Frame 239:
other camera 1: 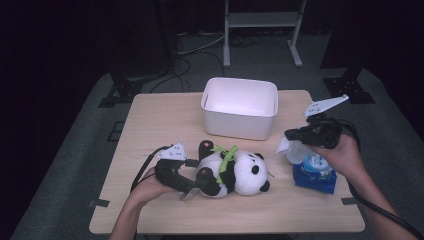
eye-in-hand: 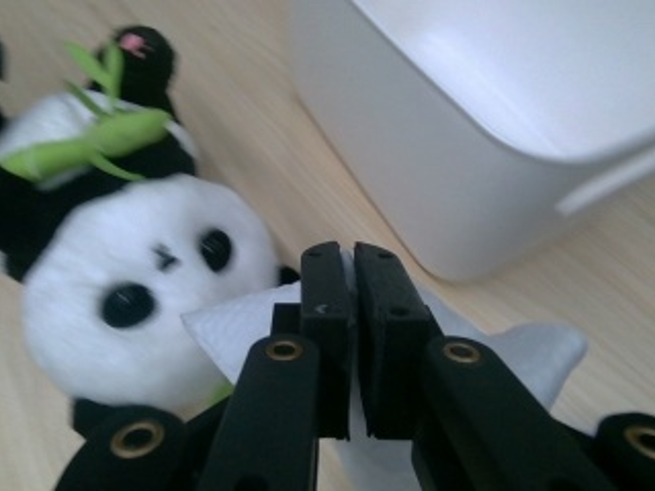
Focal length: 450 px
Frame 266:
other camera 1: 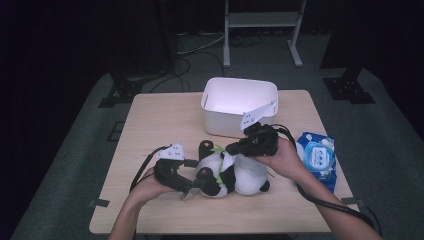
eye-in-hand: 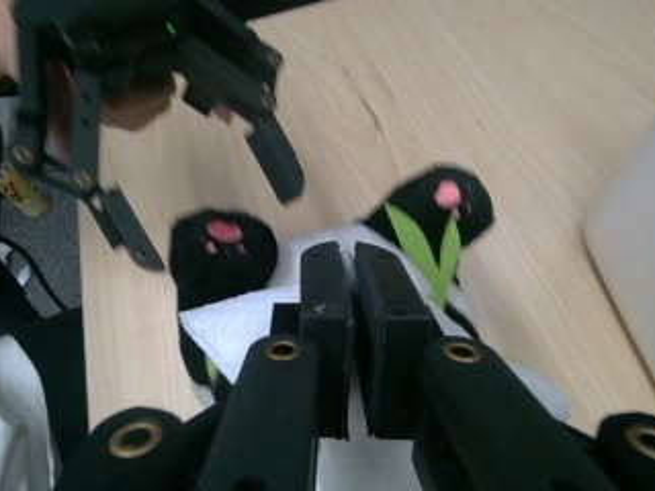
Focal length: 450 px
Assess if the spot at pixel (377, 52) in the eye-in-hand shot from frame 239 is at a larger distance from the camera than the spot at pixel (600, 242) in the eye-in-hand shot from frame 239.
No
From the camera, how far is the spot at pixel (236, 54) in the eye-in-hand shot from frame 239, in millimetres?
About 425 millimeters
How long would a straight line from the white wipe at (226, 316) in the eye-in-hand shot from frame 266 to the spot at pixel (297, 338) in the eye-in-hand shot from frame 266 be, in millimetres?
About 44 millimeters
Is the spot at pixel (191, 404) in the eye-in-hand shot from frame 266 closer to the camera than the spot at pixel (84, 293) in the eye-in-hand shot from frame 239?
No
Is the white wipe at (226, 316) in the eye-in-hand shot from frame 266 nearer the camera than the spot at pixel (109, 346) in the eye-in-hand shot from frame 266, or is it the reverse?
The white wipe at (226, 316) in the eye-in-hand shot from frame 266
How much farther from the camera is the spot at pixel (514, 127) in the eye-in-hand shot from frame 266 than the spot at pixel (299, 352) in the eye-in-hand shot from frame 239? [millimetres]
311 millimeters
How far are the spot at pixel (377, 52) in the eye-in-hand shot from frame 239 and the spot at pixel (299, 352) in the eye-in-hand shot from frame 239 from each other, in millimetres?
About 208 millimeters
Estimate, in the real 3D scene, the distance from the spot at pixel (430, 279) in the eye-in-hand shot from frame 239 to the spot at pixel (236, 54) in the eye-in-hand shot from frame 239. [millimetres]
About 285 millimeters
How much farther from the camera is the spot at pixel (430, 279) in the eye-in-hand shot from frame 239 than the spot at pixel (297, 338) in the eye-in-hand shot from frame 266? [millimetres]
246 millimeters
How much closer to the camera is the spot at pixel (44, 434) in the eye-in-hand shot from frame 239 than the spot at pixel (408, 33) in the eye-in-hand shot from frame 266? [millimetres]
196 millimeters
